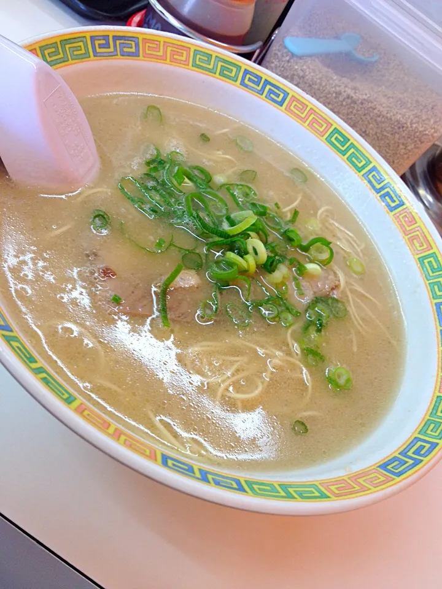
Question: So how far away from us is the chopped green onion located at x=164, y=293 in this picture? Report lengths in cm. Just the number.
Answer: 34.5

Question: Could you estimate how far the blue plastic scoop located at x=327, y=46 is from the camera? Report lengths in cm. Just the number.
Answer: 43.8

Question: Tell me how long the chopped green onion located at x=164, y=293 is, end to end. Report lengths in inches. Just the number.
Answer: 1.2

